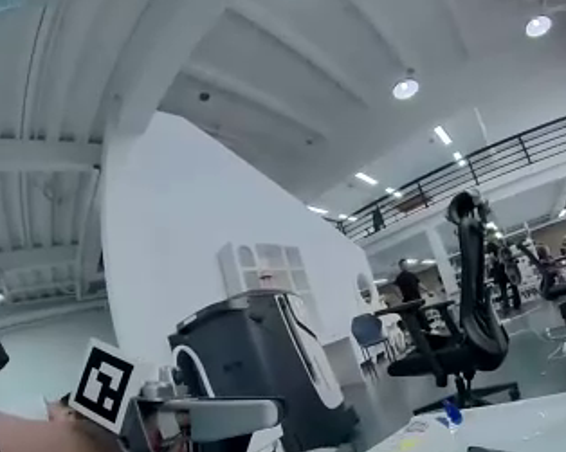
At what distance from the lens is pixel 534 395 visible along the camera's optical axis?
0.800m

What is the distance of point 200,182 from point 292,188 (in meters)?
5.092

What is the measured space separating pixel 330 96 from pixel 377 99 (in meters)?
1.060

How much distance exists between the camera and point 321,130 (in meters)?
7.278

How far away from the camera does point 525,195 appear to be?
439.1 cm

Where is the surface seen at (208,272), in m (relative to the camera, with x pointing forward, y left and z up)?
(2.856, 0.746, -0.431)

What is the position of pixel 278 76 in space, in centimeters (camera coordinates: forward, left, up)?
(594.9, 26.1, 307.9)

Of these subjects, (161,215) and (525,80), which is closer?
(161,215)

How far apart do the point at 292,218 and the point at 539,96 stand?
19.216ft

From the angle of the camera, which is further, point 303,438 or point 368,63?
point 368,63

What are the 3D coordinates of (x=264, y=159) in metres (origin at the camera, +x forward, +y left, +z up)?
(7.859, 0.530, 1.749)

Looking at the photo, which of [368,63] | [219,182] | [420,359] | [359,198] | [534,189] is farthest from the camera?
[359,198]

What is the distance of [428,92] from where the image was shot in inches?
224.42

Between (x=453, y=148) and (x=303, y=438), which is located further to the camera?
(x=453, y=148)

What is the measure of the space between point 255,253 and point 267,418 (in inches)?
117.67

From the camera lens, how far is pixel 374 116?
647.7 cm

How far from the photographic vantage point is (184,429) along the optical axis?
20.4 cm

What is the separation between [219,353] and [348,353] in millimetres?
2263

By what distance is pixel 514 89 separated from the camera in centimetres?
468.1

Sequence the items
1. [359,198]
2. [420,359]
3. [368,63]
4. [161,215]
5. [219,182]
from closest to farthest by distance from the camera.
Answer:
1. [420,359]
2. [161,215]
3. [219,182]
4. [368,63]
5. [359,198]

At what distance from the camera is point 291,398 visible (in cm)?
128.3

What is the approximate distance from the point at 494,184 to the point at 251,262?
5.028 metres

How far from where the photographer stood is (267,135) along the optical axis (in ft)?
24.224
